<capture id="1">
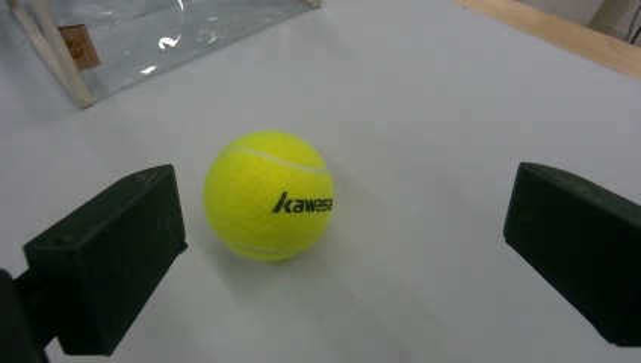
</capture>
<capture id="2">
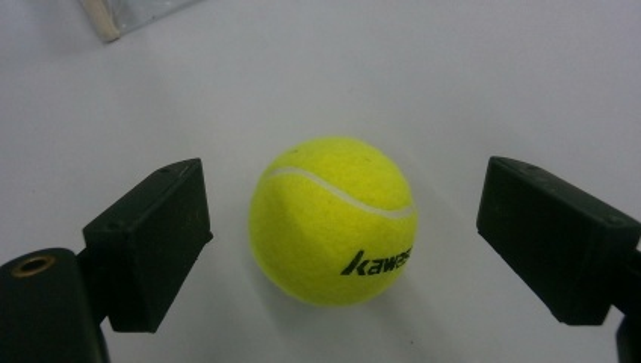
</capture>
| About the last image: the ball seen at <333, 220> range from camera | 10.3 centimetres |
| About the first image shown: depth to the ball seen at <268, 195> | 14.3 centimetres |
